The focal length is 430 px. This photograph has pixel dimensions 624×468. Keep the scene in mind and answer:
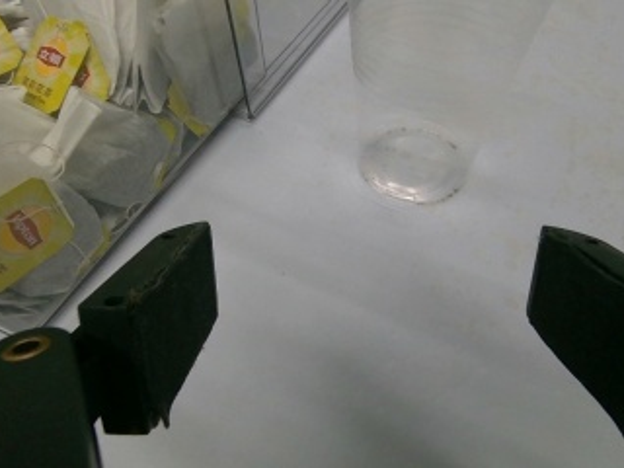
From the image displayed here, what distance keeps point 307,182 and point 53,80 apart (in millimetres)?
102

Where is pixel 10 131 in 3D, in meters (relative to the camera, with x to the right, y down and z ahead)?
(-0.096, -0.033, 0.141)

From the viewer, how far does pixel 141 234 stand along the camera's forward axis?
0.586 feet

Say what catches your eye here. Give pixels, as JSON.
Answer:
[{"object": "clear plastic cup", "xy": [426, 88]}]

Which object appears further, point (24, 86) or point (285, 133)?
point (285, 133)

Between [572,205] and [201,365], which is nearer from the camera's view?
[201,365]

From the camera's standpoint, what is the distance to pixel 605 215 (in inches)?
6.71

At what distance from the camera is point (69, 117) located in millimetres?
144

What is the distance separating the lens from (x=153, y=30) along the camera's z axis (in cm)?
15.4

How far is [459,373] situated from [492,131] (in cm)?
12.2

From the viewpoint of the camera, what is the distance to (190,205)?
0.186m

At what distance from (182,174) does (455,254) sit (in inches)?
4.90

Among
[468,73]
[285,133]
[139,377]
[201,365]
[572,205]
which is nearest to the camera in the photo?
[139,377]

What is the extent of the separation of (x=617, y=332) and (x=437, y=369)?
3.03 inches

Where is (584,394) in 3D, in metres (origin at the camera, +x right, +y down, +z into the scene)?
(0.089, 0.052, 0.132)

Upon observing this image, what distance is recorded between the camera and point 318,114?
0.215 metres

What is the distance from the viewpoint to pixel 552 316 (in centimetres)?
8.5

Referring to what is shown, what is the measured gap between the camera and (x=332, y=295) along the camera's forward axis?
0.158 m
